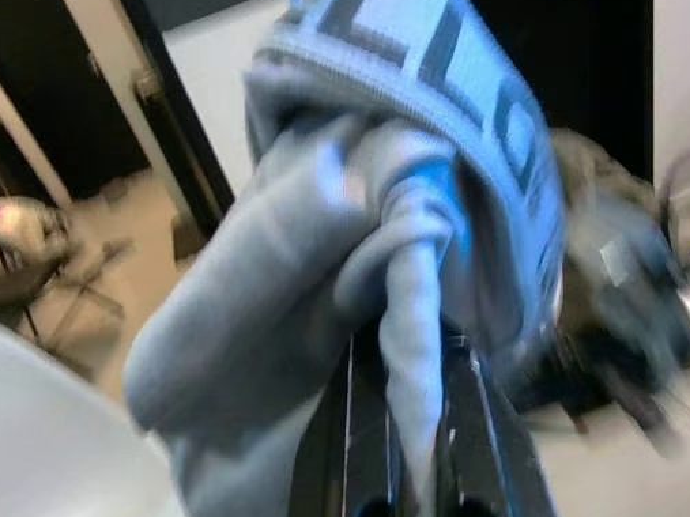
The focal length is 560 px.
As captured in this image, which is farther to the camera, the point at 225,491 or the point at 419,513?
the point at 225,491

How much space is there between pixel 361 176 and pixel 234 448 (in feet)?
0.201

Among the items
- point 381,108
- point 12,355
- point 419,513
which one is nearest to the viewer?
point 419,513

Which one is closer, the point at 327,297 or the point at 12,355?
the point at 327,297

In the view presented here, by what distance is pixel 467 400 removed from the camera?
73mm

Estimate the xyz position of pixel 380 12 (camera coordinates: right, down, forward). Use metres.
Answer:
(0.006, -0.045, 0.100)

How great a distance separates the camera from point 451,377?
0.076m

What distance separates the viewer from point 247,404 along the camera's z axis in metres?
0.106

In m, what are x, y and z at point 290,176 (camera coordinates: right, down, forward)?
(-0.009, -0.014, 0.095)

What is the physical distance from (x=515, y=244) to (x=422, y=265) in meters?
0.035

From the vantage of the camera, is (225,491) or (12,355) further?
(12,355)

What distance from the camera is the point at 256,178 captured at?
10.6 centimetres

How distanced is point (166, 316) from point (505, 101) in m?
0.076

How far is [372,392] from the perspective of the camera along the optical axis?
7.5cm

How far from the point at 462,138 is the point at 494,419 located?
0.047 m

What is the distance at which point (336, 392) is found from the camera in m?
0.077

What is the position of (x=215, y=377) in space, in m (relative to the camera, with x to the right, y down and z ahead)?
(-0.024, 0.022, 0.101)

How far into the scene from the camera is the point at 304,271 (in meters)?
0.090

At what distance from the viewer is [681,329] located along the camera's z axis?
29.0cm

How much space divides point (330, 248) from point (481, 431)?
0.119 ft

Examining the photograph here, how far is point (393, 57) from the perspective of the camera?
3.75 inches

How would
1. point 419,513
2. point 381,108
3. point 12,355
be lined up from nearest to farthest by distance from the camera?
point 419,513, point 381,108, point 12,355

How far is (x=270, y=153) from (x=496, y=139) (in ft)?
0.140
